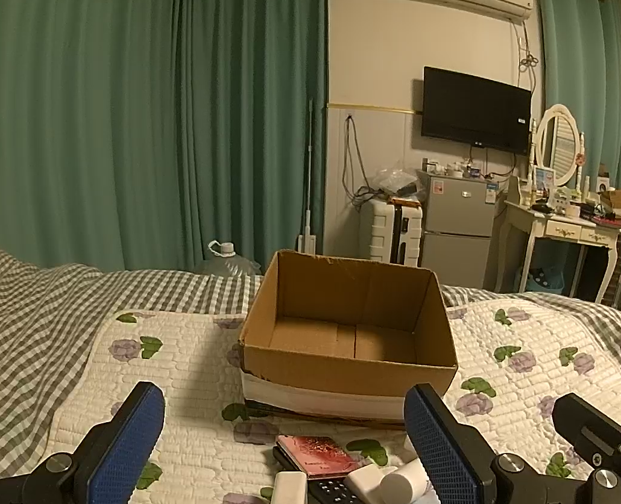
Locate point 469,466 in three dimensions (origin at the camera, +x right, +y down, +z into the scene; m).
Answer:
(0.041, 0.051, 0.074)

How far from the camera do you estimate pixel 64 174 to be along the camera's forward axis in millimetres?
1160

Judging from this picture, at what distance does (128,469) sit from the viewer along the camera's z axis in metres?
0.078

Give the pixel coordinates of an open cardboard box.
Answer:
(348, 359)

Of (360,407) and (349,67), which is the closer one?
(360,407)

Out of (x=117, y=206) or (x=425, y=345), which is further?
(x=117, y=206)

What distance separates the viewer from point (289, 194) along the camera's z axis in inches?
92.51

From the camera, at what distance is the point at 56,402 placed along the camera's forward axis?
324mm

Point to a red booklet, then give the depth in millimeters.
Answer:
(315, 456), 322 millimeters

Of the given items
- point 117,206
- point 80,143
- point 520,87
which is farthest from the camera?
point 520,87

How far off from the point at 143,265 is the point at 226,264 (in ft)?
1.576

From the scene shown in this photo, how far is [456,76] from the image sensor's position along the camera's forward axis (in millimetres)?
1945

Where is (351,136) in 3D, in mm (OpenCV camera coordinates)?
(252, -704, 2173)

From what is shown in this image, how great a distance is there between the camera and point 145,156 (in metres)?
1.775

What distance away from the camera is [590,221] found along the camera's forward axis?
5.860 ft

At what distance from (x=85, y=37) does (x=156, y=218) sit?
1088 millimetres

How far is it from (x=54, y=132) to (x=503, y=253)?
2.427 meters

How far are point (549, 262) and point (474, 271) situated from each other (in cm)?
70.2

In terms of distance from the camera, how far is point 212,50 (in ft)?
6.825
